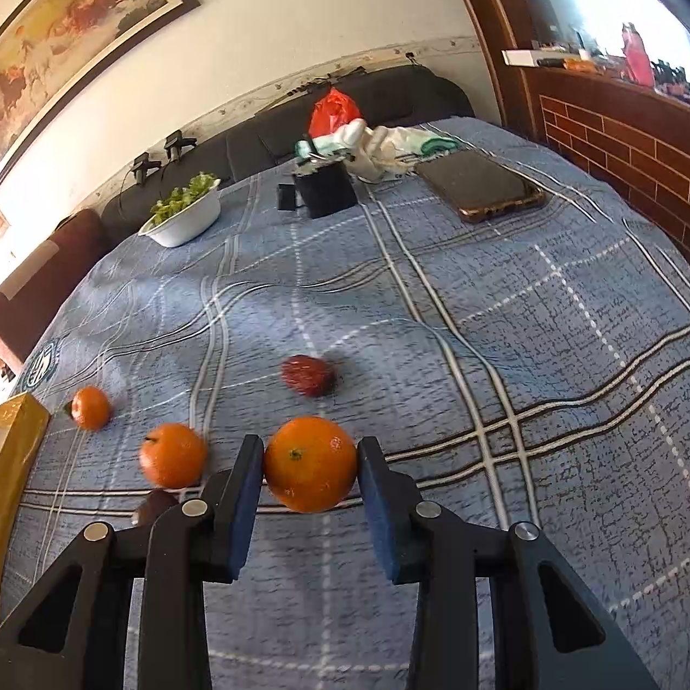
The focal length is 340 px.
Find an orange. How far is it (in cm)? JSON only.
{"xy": [310, 459], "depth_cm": 10.5}
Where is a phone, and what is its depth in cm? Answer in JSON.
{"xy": [474, 184], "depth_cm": 23.4}
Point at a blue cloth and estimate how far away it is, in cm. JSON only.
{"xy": [546, 366], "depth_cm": 12.2}
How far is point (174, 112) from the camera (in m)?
1.24
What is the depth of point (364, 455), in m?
0.10
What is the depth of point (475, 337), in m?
0.15
